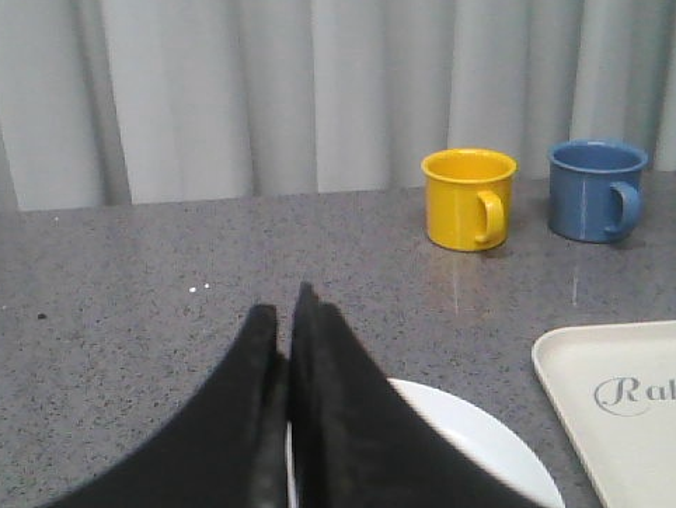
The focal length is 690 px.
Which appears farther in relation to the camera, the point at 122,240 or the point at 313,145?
the point at 313,145

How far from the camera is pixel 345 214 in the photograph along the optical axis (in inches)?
26.16

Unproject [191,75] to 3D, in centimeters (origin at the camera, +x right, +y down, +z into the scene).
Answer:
(-14.2, -17.4, 65.2)

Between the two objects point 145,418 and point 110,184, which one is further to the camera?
point 110,184

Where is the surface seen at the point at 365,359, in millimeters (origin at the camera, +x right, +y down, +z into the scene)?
(4, 15, 99)

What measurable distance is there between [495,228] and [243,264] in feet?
0.688

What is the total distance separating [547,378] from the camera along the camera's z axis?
43.3 centimetres

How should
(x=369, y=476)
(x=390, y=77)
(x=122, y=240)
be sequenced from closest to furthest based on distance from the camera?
(x=369, y=476)
(x=122, y=240)
(x=390, y=77)

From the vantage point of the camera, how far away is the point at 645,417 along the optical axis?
0.402 meters

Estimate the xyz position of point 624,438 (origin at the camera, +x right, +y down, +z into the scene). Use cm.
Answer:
(15.2, 9.7, 38.9)

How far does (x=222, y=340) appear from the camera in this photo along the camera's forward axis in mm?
486

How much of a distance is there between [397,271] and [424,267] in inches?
0.90

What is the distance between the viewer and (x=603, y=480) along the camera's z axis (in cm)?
36.3

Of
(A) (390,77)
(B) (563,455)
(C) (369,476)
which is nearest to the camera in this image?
(C) (369,476)

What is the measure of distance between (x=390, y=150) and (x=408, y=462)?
2.138 ft

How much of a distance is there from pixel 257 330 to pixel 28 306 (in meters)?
0.487

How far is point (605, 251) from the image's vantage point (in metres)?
0.579

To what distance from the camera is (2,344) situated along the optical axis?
0.492m

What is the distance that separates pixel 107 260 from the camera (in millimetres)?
599

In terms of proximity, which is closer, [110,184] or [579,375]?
[579,375]

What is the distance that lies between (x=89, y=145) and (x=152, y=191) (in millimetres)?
79

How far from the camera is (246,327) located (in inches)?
4.44

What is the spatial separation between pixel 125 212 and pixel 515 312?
0.398 m
